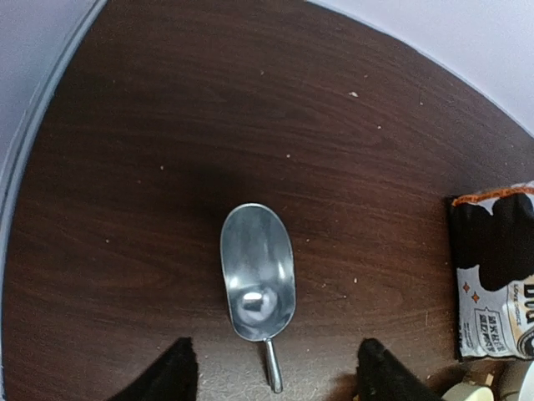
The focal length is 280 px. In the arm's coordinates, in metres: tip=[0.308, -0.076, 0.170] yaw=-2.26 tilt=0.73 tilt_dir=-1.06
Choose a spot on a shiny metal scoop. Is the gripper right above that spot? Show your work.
Shiny metal scoop: pixel (256, 254)
Spot straight below the gripper: (228, 313)
Error right in the picture ≈ 0.018 m
Error up in the picture ≈ 0.046 m
Picture right, in the arm's axes = (cos(yaw), sin(yaw)) = (cos(-2.26), sin(-2.26)) = (-0.636, -0.772)
Picture up, in the arm's axes = (-sin(yaw), cos(yaw)) = (0.772, -0.636)
Move = error right · picture right + error up · picture up = 0.018 · (-0.636, -0.772) + 0.046 · (0.772, -0.636) = (0.024, -0.043) m
New position = tip + move = (0.308, -0.076) + (0.024, -0.043) = (0.332, -0.119) m
Distance to move = √(0.024² + (-0.043)²) = 0.049 m
Lined up (within 0.02 m)? 0.049 ≥ 0.02, so no
